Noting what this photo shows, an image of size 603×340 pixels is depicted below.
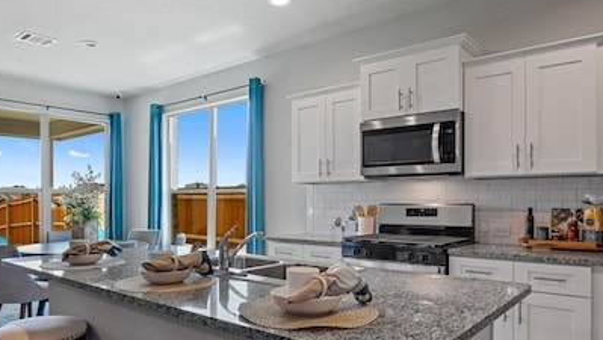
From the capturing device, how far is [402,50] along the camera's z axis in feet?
12.1

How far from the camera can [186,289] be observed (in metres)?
1.70

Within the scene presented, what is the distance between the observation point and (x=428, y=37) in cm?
406

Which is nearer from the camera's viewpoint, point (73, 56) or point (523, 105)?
point (523, 105)

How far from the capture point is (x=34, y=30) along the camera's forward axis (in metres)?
4.27

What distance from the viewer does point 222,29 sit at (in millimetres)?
4393

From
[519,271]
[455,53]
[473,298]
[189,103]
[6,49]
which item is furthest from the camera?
[189,103]

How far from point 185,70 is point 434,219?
3.46 meters

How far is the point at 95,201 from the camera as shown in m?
6.21

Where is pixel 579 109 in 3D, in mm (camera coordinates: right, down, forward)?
(1693, -361, 3081)

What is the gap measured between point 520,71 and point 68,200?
4594 mm

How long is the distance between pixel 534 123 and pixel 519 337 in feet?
4.47

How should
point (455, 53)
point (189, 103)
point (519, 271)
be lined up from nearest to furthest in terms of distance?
point (519, 271) < point (455, 53) < point (189, 103)

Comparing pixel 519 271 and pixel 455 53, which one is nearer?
pixel 519 271

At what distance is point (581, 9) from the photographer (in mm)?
3419

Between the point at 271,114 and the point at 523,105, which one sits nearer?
the point at 523,105

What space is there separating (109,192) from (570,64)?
586cm

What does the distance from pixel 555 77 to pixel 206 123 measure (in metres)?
4.06

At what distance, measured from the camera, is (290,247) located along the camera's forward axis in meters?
4.14

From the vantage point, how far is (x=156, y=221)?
6.25 meters

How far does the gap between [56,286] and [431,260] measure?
2.27 m

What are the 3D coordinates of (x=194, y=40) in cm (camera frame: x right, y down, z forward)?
(-105, -125, 465)

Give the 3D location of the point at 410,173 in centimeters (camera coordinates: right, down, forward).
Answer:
(81, 3, 367)
